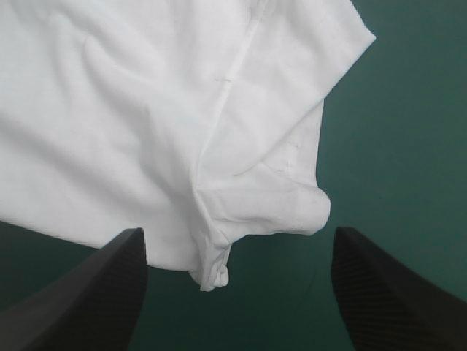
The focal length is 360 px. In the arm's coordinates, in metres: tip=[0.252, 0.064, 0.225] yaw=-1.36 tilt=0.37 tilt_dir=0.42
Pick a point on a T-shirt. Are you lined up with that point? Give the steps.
T-shirt: at (164, 117)
Going straight down, the gripper lands at: (248, 206)
Gap right in the image ≈ -0.061 m
Gap up in the image ≈ 0.060 m
Image right, in the arm's axes = (cos(yaw), sin(yaw)) = (cos(-1.36), sin(-1.36)) = (0.209, -0.978)
Image up, in the arm's axes = (-sin(yaw), cos(yaw)) = (0.978, 0.209)
Move = gap right × image right + gap up × image up = -0.061 × (0.209, -0.978) + 0.060 × (0.978, 0.209) = (0.046, 0.072) m
New position = tip + move = (0.252, 0.064) + (0.046, 0.072) = (0.298, 0.136) m
Distance to move = √(0.046² + 0.072²) = 0.085 m
Lined up (within 0.02 m)? 0.085 ≥ 0.02, so no
